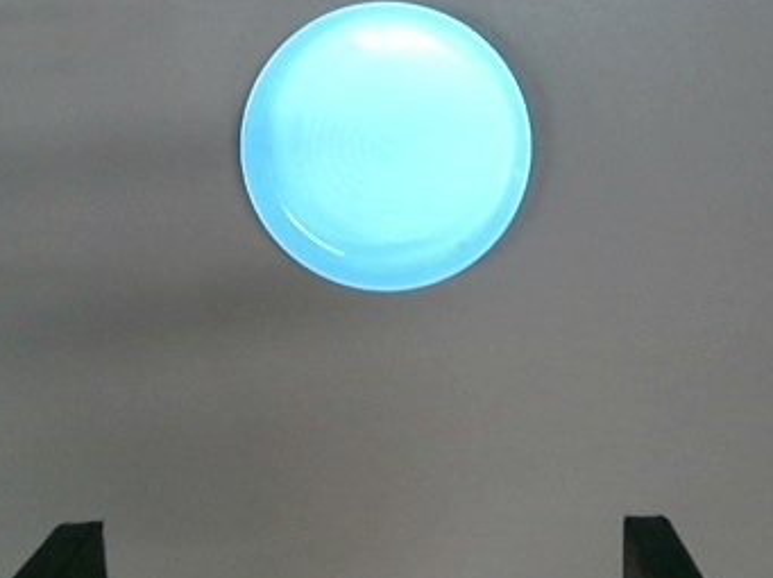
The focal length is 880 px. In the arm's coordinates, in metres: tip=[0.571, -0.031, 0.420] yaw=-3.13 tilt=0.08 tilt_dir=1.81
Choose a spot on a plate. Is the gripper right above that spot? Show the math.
Plate: pixel (386, 146)
Going straight down, the gripper lands at: (387, 183)
Error right in the picture ≈ -0.001 m
Error up in the picture ≈ 0.024 m
Picture right, in the arm's axes = (cos(yaw), sin(yaw)) = (cos(-3.13), sin(-3.13)) = (-1.000, -0.012)
Picture up, in the arm's axes = (-sin(yaw), cos(yaw)) = (0.012, -1.000)
Move = error right × picture right + error up × picture up = -0.001 × (-1.000, -0.012) + 0.024 × (0.012, -1.000) = (0.001, -0.024) m
Goal = tip + move = (0.571, -0.031) + (0.001, -0.024) = (0.572, -0.055) m
Length of the move = √(0.001² + (-0.024)²) = 0.024 m
Lined up (within 0.02 m)? 0.024 ≥ 0.02, so no
